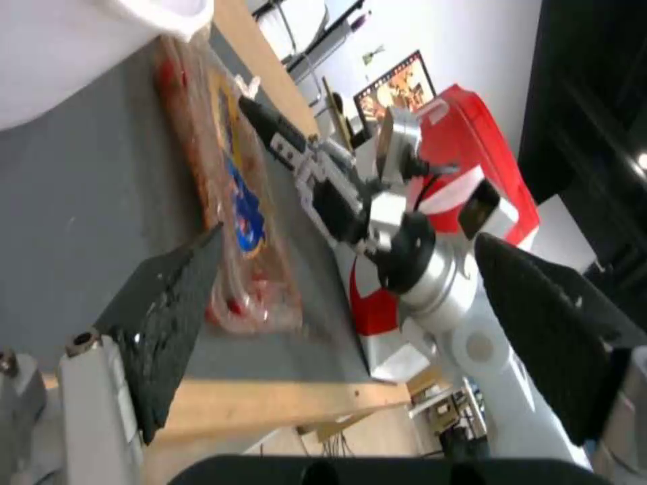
Q1. Can you tell how far the spot at column 15, row 272 is from the camera, in centimetres? Round it.
A1. Estimated at 13 centimeters.

Q2. distance from camera to the spot at column 228, row 124, in centimetres? Round it.
A2. Maybe 26 centimeters.

Q3. Could you estimate how far the spot at column 573, row 255 is from the camera, in centimetres? Round it.
A3. The spot at column 573, row 255 sits about 438 centimeters away.

Q4. Which is closest to the camera between the spot at column 1, row 96 and the spot at column 313, row 162?
A4. The spot at column 1, row 96 is closest.

Q5. Estimate the distance between the camera and the spot at column 568, row 77. (in centimetres) Round it.
A5. The spot at column 568, row 77 sits about 382 centimeters away.

Q6. Estimate the distance that separates the spot at column 313, row 162 and the spot at column 228, row 124. (in centimetres) Round it.
A6. It comes to 7 centimeters.

